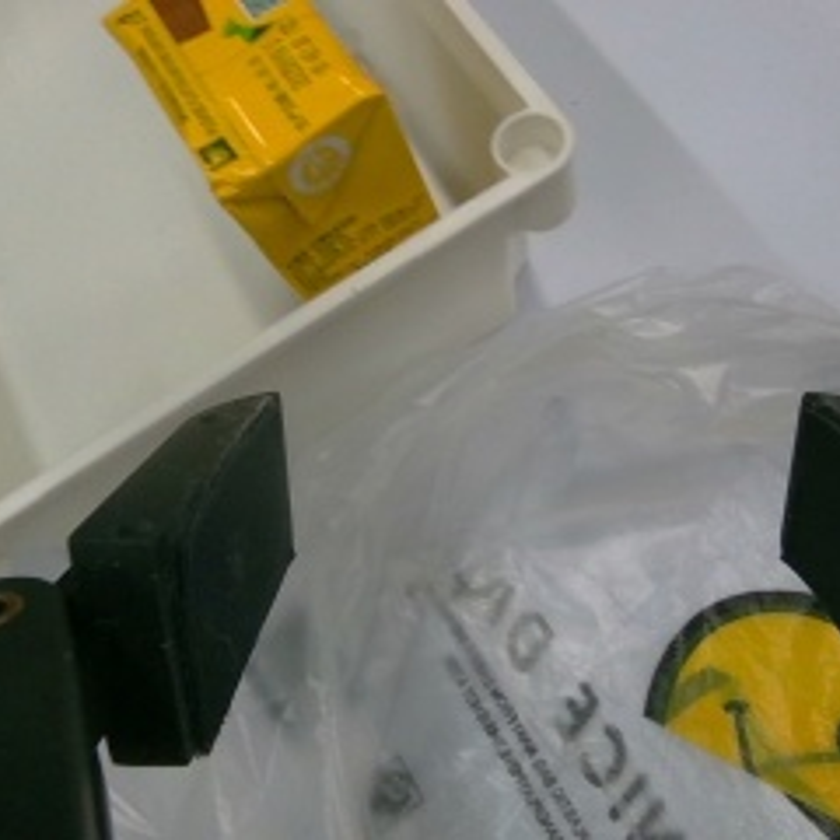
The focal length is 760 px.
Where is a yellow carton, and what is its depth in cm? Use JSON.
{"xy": [278, 110], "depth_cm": 15.2}
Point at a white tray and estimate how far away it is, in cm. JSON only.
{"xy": [85, 306], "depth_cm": 27.9}
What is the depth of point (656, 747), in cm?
20.5
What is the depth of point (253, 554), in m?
0.086
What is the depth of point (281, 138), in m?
0.150
